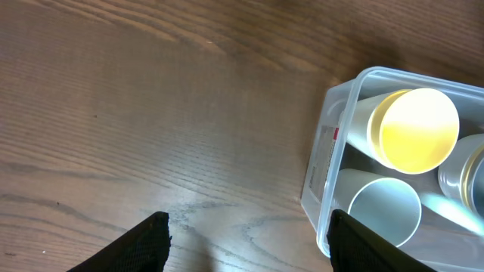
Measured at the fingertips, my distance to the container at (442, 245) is 41 cm.
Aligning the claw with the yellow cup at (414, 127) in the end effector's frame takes 16 cm to the right and 2 cm down.
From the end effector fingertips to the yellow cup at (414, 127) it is 22 cm.
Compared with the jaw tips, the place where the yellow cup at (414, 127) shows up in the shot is higher.
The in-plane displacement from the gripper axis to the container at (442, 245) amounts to 29 cm to the right and 23 cm down.
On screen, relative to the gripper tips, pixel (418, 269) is lower.
